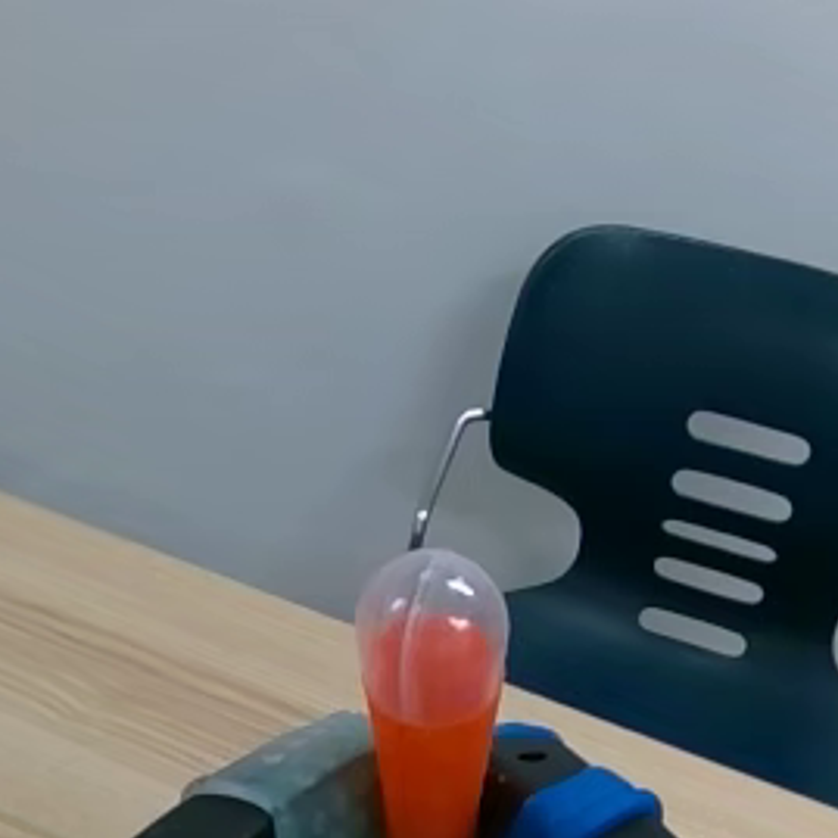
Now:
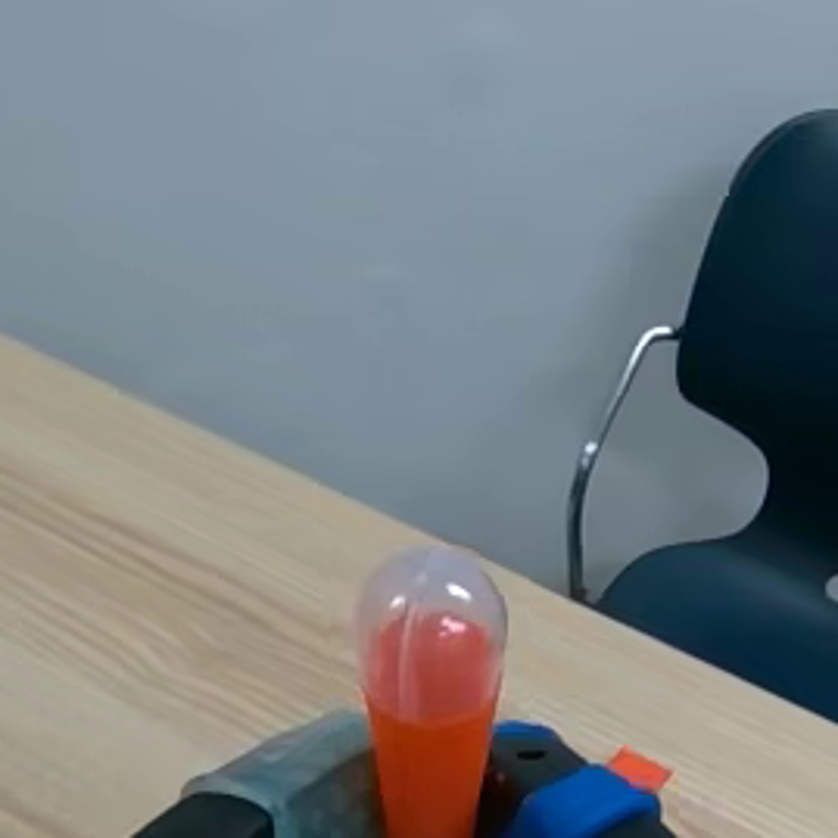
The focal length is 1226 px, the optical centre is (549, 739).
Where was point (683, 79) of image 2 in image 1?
[477, 204]
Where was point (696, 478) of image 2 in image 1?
[518, 534]
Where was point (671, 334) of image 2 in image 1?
[483, 415]
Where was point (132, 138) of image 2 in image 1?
[6, 274]
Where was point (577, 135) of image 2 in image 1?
[392, 253]
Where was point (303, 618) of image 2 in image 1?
[186, 665]
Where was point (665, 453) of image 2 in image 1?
[493, 512]
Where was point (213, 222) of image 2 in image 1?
[81, 341]
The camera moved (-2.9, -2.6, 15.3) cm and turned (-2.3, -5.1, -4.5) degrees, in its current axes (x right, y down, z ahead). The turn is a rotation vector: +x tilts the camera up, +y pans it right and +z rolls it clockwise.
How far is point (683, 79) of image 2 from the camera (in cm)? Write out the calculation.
In image 1: (477, 204)
Lens distortion: too large to triangulate
Depth by eye ≈ 85.7 cm
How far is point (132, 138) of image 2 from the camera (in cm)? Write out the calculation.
In image 1: (6, 274)
Lens distortion: too large to triangulate
Depth by eye ≈ 84.2 cm
